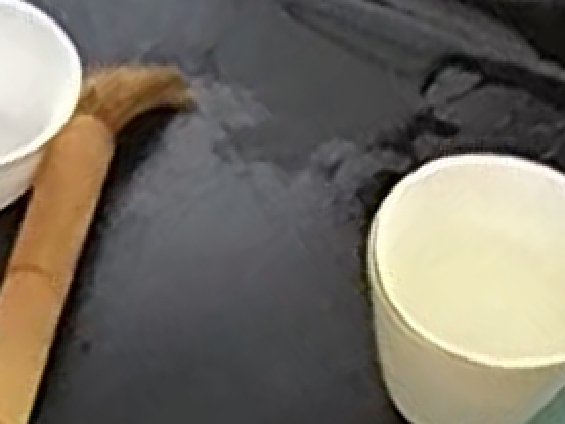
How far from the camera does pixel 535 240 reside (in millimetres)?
342

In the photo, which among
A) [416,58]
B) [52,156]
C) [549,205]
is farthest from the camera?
[416,58]

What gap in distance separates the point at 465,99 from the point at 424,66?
14mm

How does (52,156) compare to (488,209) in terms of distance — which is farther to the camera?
(52,156)

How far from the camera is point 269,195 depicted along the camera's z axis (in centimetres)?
41.0

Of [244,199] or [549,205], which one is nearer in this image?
[549,205]

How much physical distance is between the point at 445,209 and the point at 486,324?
1.02 inches

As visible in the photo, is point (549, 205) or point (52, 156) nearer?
point (549, 205)

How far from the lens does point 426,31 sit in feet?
1.440

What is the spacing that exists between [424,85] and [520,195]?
3.59 inches

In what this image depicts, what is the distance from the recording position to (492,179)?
1.129 feet

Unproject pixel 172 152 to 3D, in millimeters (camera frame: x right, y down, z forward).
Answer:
(-28, -15, 415)

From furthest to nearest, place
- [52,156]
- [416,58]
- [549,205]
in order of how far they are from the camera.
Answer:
[416,58] > [52,156] > [549,205]

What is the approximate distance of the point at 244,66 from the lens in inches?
16.89

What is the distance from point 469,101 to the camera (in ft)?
1.405

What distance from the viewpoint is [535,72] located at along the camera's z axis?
438 millimetres

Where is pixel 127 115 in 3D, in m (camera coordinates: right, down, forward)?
(-0.037, -0.023, 0.395)

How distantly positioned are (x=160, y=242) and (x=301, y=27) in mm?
73

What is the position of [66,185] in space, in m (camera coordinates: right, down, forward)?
(-0.050, -0.006, 0.379)

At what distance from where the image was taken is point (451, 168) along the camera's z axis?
34.4 centimetres

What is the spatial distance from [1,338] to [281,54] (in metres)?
0.120

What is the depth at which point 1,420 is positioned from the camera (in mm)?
346

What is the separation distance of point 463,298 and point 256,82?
109mm
